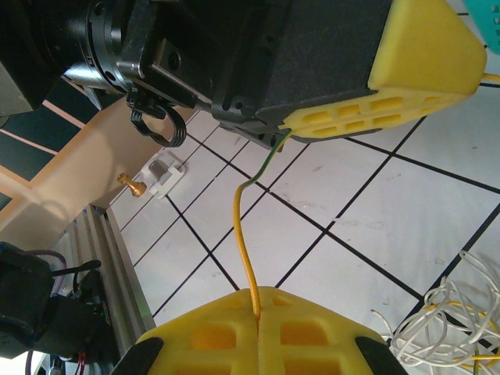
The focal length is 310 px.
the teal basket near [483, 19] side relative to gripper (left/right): right
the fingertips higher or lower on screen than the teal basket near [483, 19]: lower
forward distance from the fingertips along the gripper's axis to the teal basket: 238 mm
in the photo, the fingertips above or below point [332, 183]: below
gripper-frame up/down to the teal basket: up 86 mm
